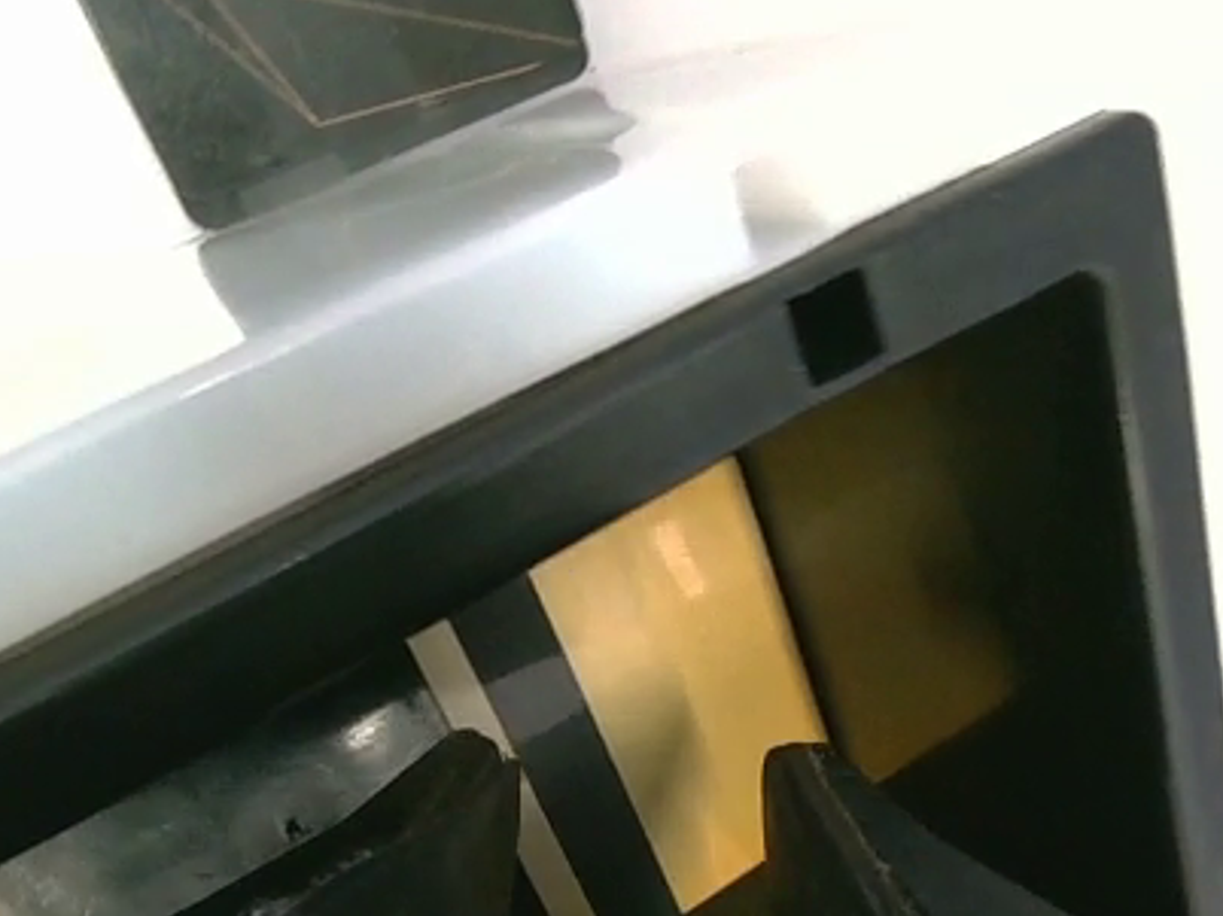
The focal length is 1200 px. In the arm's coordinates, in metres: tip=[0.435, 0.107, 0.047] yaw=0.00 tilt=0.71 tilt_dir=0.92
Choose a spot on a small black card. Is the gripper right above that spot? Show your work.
Small black card: pixel (302, 10)
Where the gripper would land: (565, 694)
Offset right in the picture: about -0.029 m
Offset up in the picture: about 0.086 m
Picture right, in the arm's axes = (cos(yaw), sin(yaw)) = (cos(0.00), sin(0.00)) = (1.000, 0.000)
Picture up, in the arm's axes = (-sin(yaw), cos(yaw)) = (0.000, 1.000)
Move = offset right * picture right + offset up * picture up = -0.029 * (1.000, 0.000) + 0.086 * (0.000, 1.000) = (-0.029, 0.086) m
Goal = tip + move = (0.435, 0.107) + (-0.029, 0.086) = (0.406, 0.193) m
Length of the move = sqrt((-0.029)^2 + 0.086^2) = 0.091 m
Lined up (within 0.02 m)? 0.091 >= 0.02, so no
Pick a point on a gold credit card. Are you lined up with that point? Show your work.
Gold credit card: pixel (652, 664)
Where the gripper would land: (565, 694)
Offset right in the picture: about 0.013 m
Offset up in the picture: about 0.002 m
Picture right, in the arm's axes = (cos(yaw), sin(yaw)) = (cos(0.00), sin(0.00)) = (1.000, 0.000)
Picture up, in the arm's axes = (-sin(yaw), cos(yaw)) = (0.000, 1.000)
Move = offset right * picture right + offset up * picture up = 0.013 * (1.000, 0.000) + 0.002 * (0.000, 1.000) = (0.013, 0.002) m
Goal = tip + move = (0.435, 0.107) + (0.013, 0.002) = (0.448, 0.109) m
Length of the move = sqrt(0.013^2 + 0.002^2) = 0.013 m
Lined up (within 0.02 m)? 0.013 < 0.02, so yes
